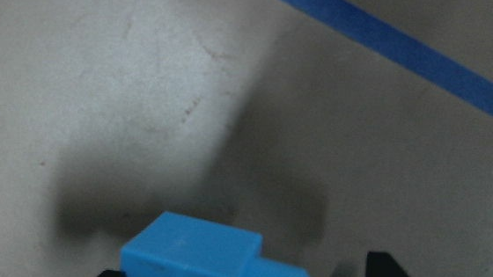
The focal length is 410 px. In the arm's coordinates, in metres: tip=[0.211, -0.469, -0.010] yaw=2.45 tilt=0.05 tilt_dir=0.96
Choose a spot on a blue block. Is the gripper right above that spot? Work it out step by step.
Blue block: at (194, 269)
Spot straight below the gripper: (245, 258)
Offset right in the picture ≈ -0.018 m
Offset up in the picture ≈ 0.022 m (as if seen from straight overhead; perspective puts the point's pixel below the landing spot)
Picture right, in the arm's axes = (cos(yaw), sin(yaw)) = (cos(2.45), sin(2.45)) = (-0.770, 0.638)
Picture up, in the arm's axes = (-sin(yaw), cos(yaw)) = (-0.638, -0.770)
Move = offset right · picture right + offset up · picture up = -0.018 · (-0.770, 0.638) + 0.022 · (-0.638, -0.770) = (0.000, -0.028) m
Goal = tip + move = (0.211, -0.469) + (0.000, -0.028) = (0.211, -0.497) m
Distance to move = √(0.000² + (-0.028)²) = 0.028 m
Lined up (within 0.02 m)? 0.028 ≥ 0.02, so no
